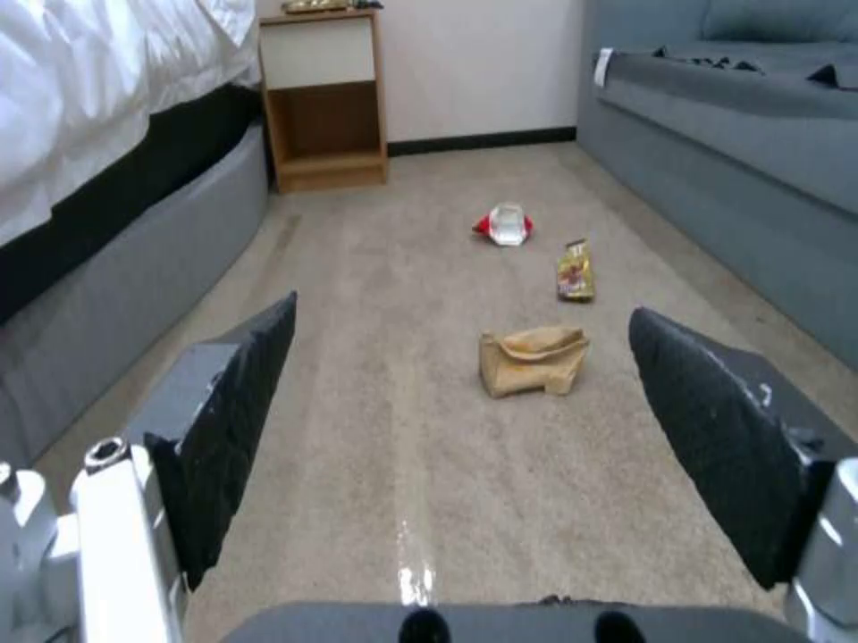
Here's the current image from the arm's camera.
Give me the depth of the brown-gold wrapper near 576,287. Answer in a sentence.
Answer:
The scene depth at the brown-gold wrapper near 576,287 is 37.1 inches.
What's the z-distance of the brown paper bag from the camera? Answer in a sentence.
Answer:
The brown paper bag has a depth from the camera of 28.7 inches.
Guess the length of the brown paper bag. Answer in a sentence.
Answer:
The physical length of the brown paper bag comes to roughly 6.8 inches.
